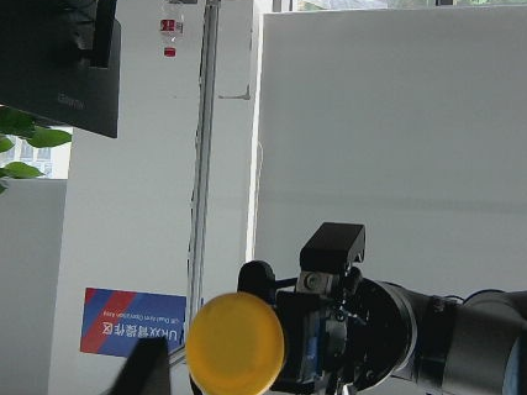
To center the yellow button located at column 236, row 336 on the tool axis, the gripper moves 5.0 centimeters to the left and 8.5 centimeters down.
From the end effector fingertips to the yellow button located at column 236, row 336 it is 21.1 centimeters.
